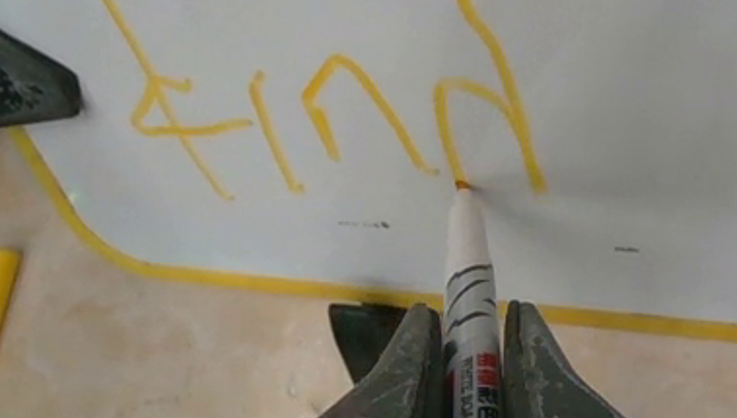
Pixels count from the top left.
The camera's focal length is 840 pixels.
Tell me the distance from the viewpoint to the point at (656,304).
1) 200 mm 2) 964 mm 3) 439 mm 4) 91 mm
1
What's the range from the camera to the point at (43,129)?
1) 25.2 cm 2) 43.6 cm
1
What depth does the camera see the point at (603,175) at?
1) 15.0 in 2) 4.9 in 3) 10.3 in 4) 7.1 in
4
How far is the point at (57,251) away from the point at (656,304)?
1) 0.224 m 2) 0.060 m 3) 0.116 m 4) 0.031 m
1
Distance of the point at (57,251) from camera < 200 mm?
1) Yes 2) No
2
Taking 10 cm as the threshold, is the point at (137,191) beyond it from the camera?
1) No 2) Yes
2
